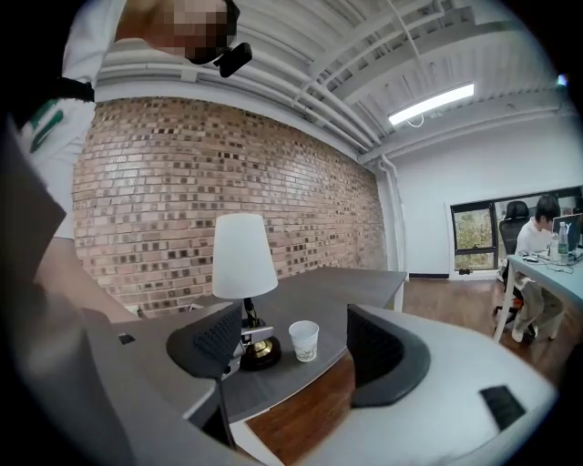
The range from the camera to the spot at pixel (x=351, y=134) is 1.87m.
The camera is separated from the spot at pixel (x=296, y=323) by 0.33m.
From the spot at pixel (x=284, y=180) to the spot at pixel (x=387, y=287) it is 1.18m.
